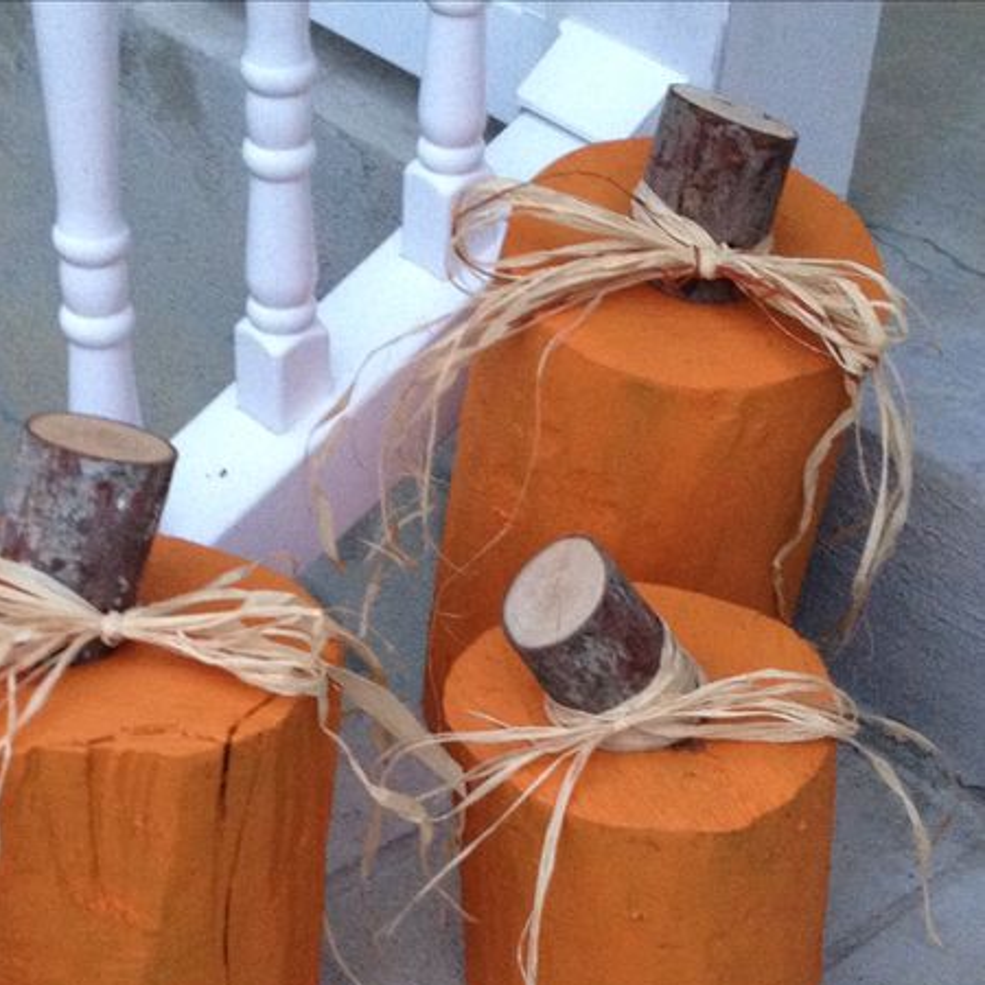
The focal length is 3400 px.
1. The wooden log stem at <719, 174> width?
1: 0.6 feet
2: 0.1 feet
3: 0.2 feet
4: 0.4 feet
3: 0.2 feet
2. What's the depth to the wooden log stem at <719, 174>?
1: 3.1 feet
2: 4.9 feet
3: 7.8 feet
2: 4.9 feet
